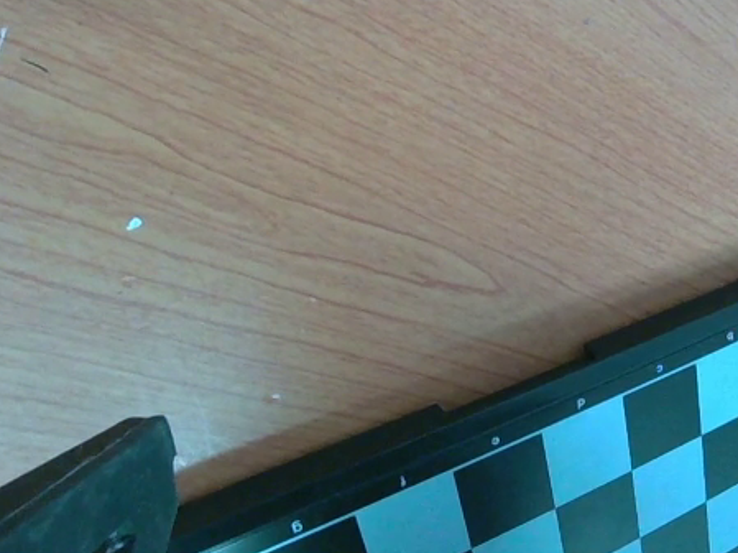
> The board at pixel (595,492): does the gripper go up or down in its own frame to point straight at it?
down
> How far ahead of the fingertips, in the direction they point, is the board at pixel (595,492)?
92 millimeters
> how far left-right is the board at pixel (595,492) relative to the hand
44 millimeters right
